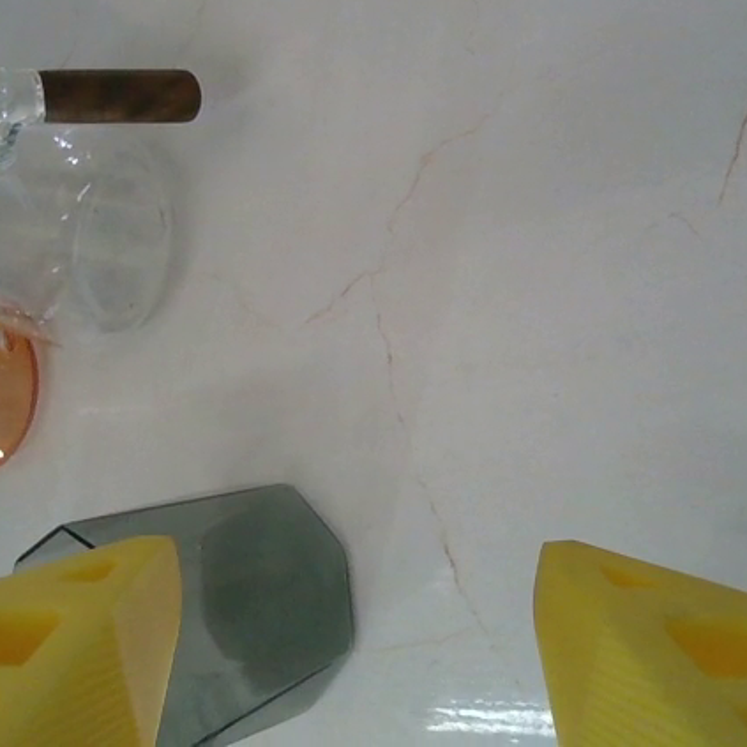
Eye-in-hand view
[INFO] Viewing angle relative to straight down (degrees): 35
